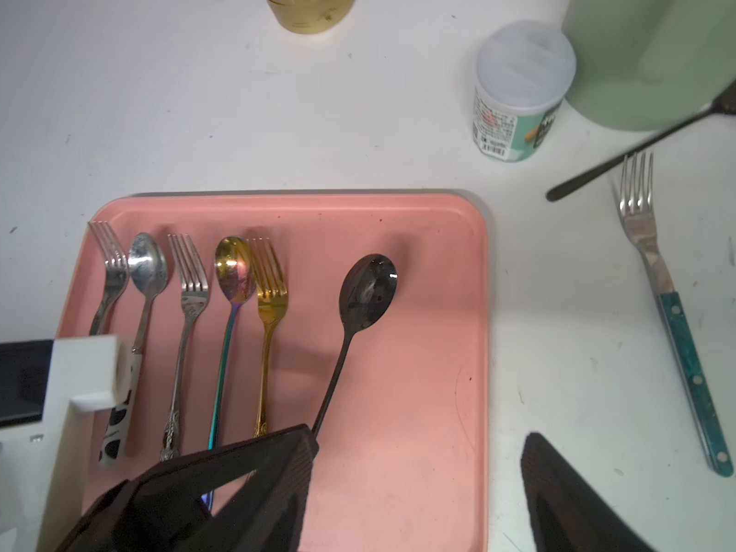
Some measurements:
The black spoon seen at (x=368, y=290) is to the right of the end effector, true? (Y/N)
N

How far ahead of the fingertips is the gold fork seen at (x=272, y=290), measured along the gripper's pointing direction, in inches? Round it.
7

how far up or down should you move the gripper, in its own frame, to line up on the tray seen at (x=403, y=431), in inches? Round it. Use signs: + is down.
5

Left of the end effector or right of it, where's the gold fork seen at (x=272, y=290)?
left

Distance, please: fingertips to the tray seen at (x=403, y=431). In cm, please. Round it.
15

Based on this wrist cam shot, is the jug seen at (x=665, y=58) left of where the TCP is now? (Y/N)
N

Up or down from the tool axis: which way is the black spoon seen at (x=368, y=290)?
down

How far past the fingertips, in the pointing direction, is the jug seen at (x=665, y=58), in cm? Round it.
16

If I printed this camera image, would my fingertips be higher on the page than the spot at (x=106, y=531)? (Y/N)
Y

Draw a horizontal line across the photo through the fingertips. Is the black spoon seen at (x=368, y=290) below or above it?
above

